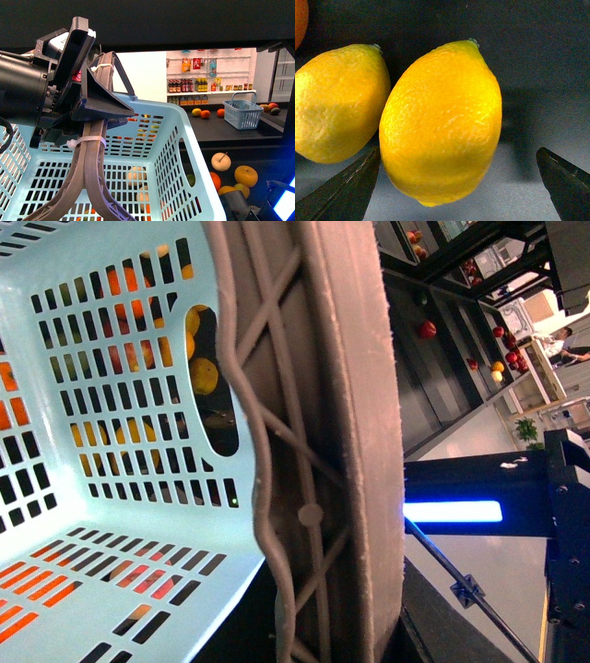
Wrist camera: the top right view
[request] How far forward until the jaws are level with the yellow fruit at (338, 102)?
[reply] 0.7 centimetres.
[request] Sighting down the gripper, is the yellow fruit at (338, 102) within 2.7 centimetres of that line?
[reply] Nope.
